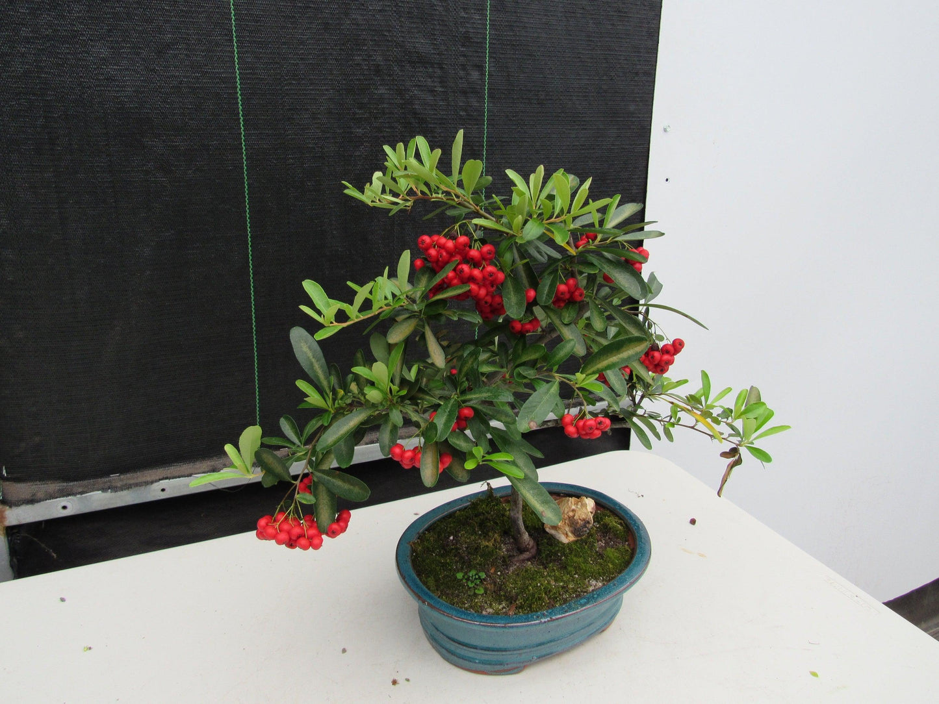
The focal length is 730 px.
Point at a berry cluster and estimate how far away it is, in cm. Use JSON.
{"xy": [299, 529], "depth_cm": 47.7}
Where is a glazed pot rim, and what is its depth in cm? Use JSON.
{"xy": [533, 617], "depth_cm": 51.3}
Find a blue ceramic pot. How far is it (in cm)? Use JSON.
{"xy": [523, 628], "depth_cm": 50.9}
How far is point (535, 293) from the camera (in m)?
0.502
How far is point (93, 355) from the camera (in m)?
0.730
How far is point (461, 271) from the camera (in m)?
0.478
